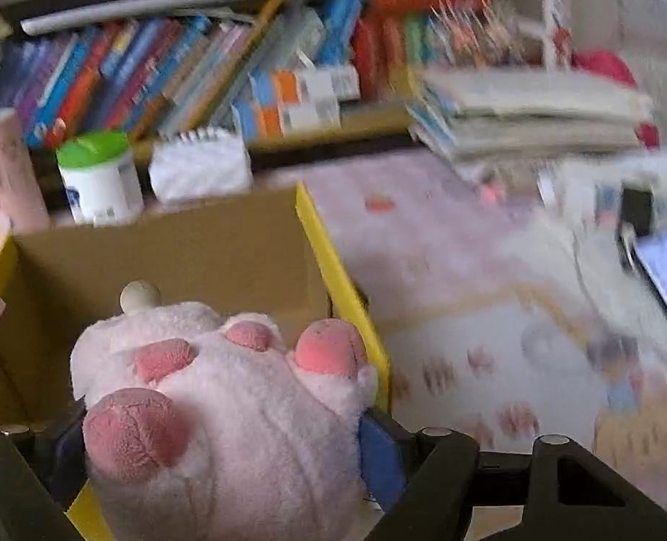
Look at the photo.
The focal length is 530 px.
Depth of pixel (x=317, y=29) from the viewer (m)? Return JSON.
Answer:
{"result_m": 0.75}
Going by depth from the camera, is pixel (x=230, y=508) the nearer one relative to pixel (x=8, y=376)? Return JSON.
Answer:
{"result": true}
Which sits in front relative to the camera, pixel (x=157, y=270) or pixel (x=302, y=150)? Return JSON.
Answer:
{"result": "pixel (x=157, y=270)"}
Estimate the distance from the camera to pixel (x=432, y=408). Give it in m. Return JSON.
Answer:
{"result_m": 0.38}
